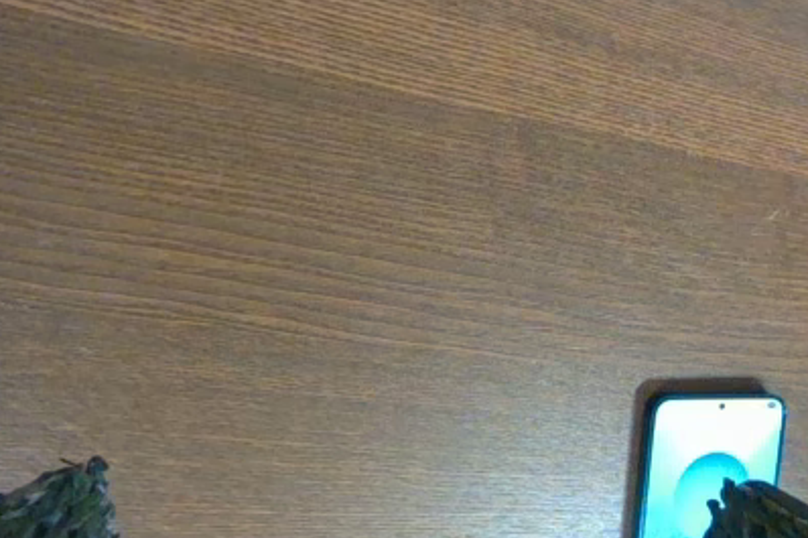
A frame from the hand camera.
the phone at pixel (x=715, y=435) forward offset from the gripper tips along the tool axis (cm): 18
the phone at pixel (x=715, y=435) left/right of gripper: right
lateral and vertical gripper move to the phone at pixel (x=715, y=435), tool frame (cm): 14 right; 14 down
